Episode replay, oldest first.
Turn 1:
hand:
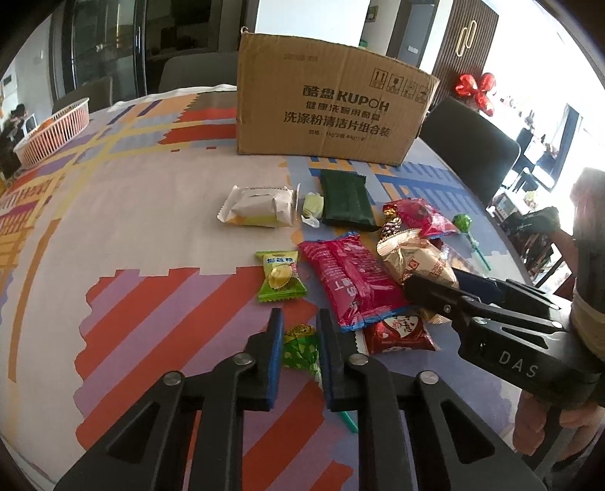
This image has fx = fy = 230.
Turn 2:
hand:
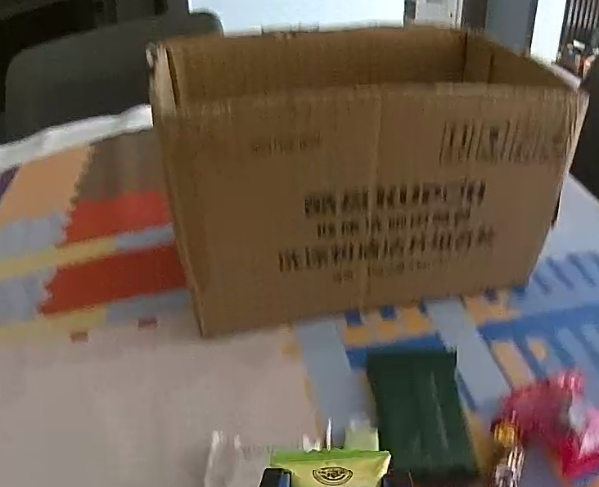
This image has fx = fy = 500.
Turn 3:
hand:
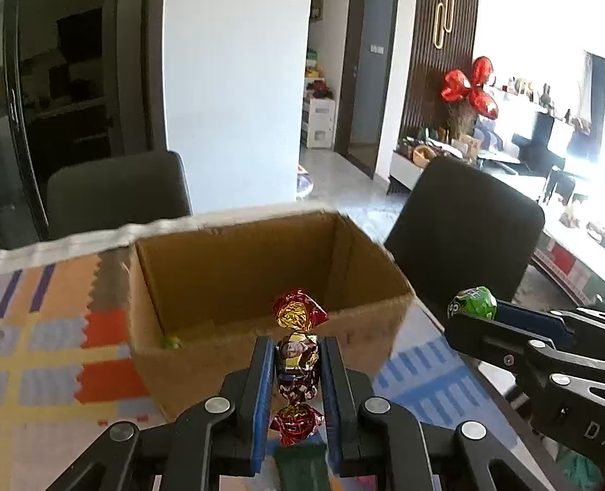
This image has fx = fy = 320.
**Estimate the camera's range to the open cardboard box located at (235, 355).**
213 mm

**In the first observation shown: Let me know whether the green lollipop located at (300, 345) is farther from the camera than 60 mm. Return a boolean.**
true

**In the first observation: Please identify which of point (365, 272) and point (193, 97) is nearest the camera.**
point (365, 272)

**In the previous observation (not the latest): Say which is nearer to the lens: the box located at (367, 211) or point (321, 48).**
the box located at (367, 211)

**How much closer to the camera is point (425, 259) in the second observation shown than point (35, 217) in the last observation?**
909 mm

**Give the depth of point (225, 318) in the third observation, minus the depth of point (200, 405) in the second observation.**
122 mm

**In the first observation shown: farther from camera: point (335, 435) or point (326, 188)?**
point (326, 188)

